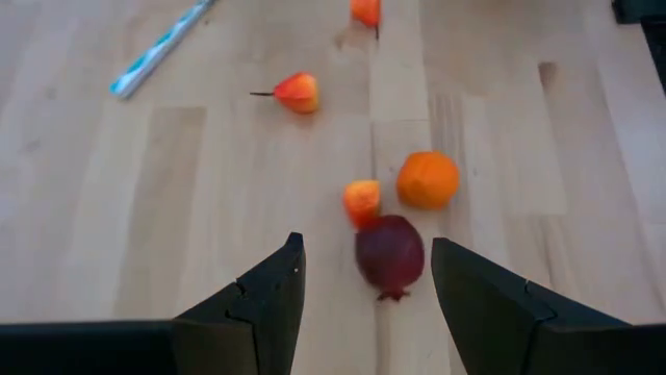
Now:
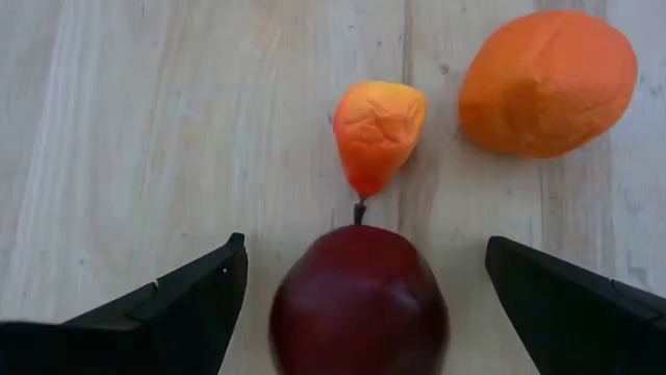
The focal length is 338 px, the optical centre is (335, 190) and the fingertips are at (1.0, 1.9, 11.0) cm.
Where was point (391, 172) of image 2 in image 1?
[370, 217]
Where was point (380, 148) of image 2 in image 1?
[363, 208]
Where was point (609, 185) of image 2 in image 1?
[468, 218]
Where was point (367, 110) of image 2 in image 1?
[357, 194]
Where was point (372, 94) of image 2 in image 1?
[357, 187]
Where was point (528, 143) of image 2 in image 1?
[424, 202]
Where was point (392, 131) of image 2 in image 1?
[368, 200]
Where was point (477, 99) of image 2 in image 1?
[402, 185]
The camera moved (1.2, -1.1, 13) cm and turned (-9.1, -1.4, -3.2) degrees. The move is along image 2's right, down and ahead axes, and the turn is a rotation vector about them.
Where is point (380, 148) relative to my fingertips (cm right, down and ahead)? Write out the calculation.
Same point in image 1: (363, 208)
Lens distortion: small
With the camera's turn undone = (363, 208) rotated by (9.1, 1.4, 3.2) degrees = (372, 156)
Shift in x = 372 − 380 = -8 px, too small to triangulate
Depth ≈ 9.4 cm
Right of the camera = (x − centre x) × depth / focal length = (380 − 335) × 9.4 / 338 = 1.3 cm
Down from the camera = (y − centre y) × depth / focal length = (148 − 190) × 9.4 / 338 = -1.2 cm
Offset = (right, down, depth) − fingertips = (1.3, -1.2, 9.4) − (1.0, 1.9, 11.0) = (0.3, -3.1, -1.6) cm
Is that point where the fingertips would close? no
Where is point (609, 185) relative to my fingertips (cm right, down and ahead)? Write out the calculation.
Same point in image 1: (468, 218)
Lens distortion: small
With the camera's turn undone = (468, 218) rotated by (9.1, 1.4, 3.2) degrees = (477, 172)
Shift in x = 477 − 609 = -132 px
Pixels from centre = 477 − 335 = 142 px
Depth = (focal length × move right − pixels from centre × move ahead) / shift = (338 × 1.2 − 142 × 13) / (-132) = (405.6 − 1846) / (-132) = -1440.4 / (-132) = 10.9 cm
Right of the camera = (x − centre x) × depth / focal length = (609 − 335) × 10.9 / 338 = 8.8 cm
Down from the camera = (y − centre y) × depth / focal length = (185 − 190) × 10.9 / 338 = -0.2 cm
Offset = (right, down, depth) − fingertips = (8.8, -0.2, 10.9) − (1.0, 1.9, 11.0) = (7.8, -2.1, -0.1) cm
Is that point where the fingertips would close? no
